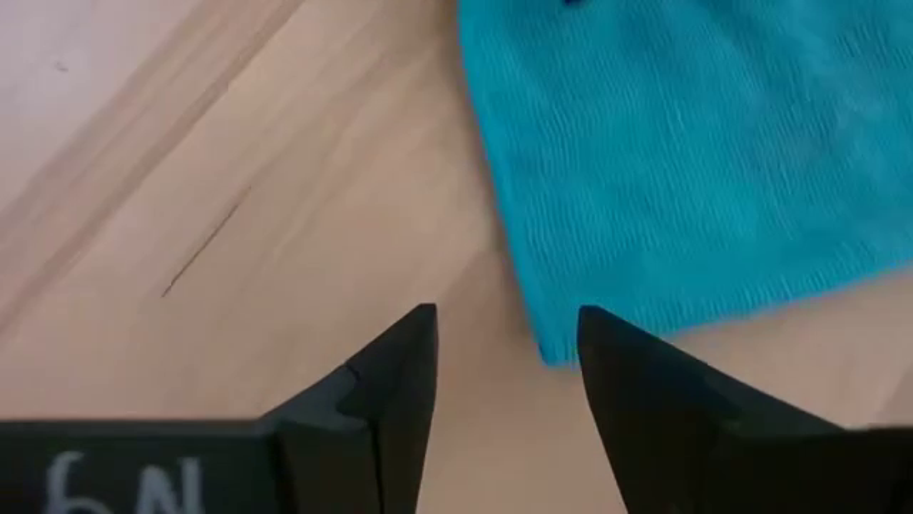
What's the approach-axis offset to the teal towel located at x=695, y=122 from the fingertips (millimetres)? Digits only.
65
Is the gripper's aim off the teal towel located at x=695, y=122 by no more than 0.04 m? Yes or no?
No.
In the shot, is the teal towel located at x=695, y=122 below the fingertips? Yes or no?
No.
